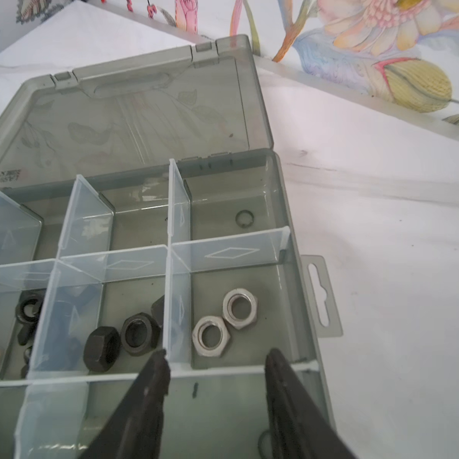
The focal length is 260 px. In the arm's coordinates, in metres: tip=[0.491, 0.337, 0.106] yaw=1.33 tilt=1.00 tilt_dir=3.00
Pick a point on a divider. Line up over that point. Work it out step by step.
Divider: at (178, 254)
Going straight down, the gripper lands at: (230, 368)
Error right in the image ≈ -0.026 m
Error up in the image ≈ 0.057 m
Image right, in the arm's axes = (cos(yaw), sin(yaw)) = (cos(1.33), sin(1.33)) = (0.238, 0.971)
Image up, in the arm's axes = (-sin(yaw), cos(yaw)) = (-0.971, 0.238)
Move = error right × image right + error up × image up = -0.026 × (0.238, 0.971) + 0.057 × (-0.971, 0.238) = (-0.062, -0.012) m
New position = tip + move = (0.491, 0.337) + (-0.062, -0.012) = (0.429, 0.325) m
Distance to move = √((-0.062)² + (-0.012)²) = 0.063 m
Lined up to begin with (within 0.02 m)? 0.063 ≥ 0.02, so no
